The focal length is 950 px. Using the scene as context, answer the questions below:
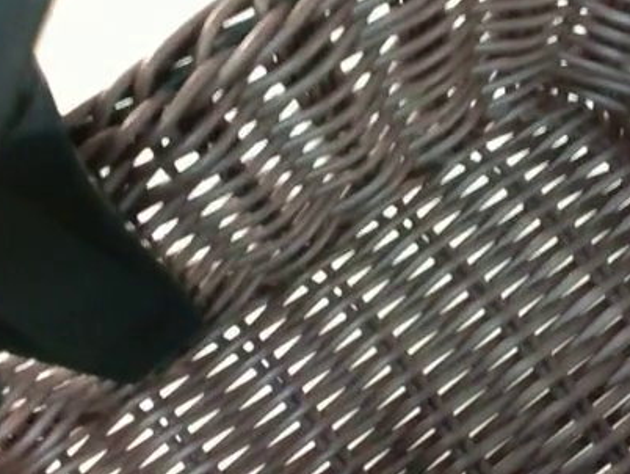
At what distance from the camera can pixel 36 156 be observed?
156mm

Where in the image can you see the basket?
(536,245)

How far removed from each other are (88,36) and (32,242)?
0.235 m

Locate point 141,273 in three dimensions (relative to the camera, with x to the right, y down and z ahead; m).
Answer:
(-0.032, 0.007, 0.182)

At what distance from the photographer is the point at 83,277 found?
0.173 metres

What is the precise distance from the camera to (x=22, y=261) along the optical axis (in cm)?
16.3

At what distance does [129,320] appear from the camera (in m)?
0.187

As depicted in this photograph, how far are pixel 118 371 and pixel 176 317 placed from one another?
0.016 meters

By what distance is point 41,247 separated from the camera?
0.537ft

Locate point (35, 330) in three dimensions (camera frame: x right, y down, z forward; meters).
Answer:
(-0.049, 0.017, 0.173)

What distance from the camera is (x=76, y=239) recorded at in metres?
0.167

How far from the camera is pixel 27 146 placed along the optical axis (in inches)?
6.06

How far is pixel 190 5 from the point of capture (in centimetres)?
38.3
